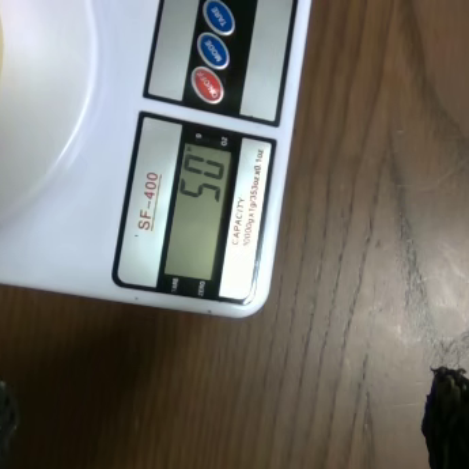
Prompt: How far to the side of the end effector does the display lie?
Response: left: 0.7 cm

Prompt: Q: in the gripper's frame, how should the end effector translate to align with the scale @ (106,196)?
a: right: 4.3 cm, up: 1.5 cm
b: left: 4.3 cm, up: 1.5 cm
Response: b

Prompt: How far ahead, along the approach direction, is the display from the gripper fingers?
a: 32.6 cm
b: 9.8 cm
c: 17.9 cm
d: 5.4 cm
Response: b

